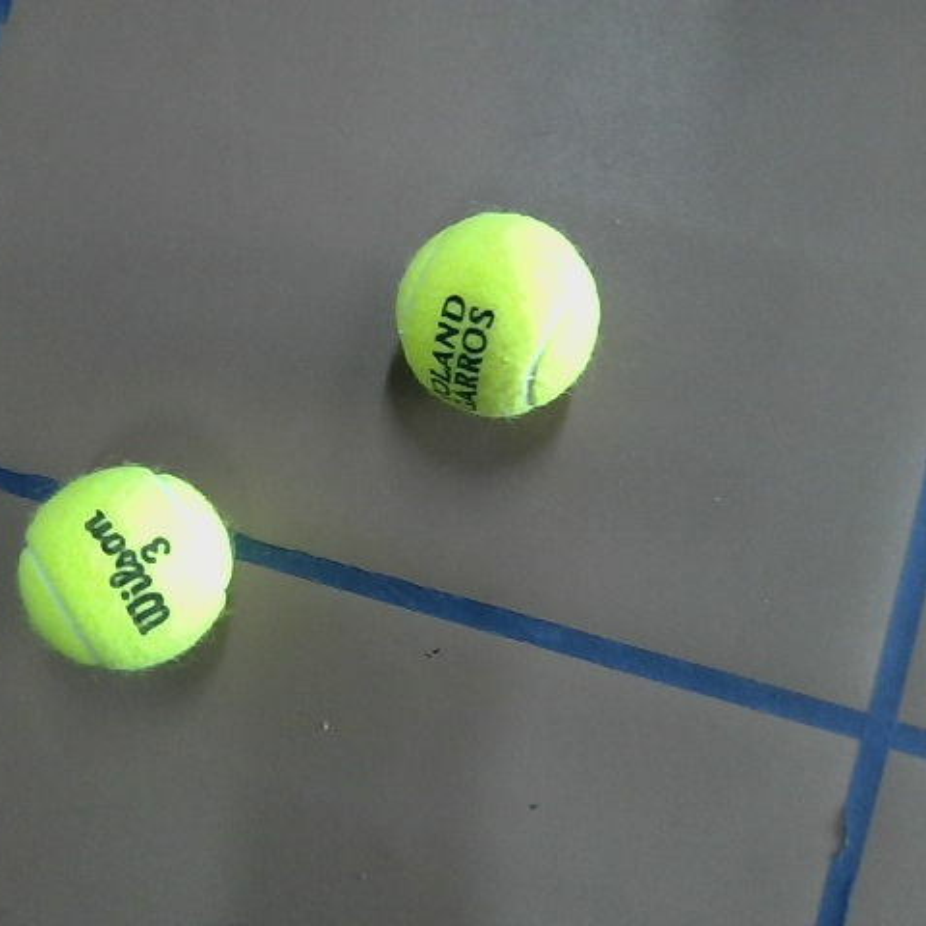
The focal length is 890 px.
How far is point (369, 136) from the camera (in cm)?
34.8
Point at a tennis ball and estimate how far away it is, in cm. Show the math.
Position in the image: (128, 554)
Opposite edges: (25, 543), (223, 593)
Apparent size = √((223 − 25)² + (593 − 543)²) = 204 px
Actual size ≈ 6.4 cm
Distance from the camera = focal length × actual size ÷ apparent size = 890 × 6.4 ÷ 204 = 27.9 cm
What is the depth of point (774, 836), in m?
0.316
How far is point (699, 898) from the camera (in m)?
0.316
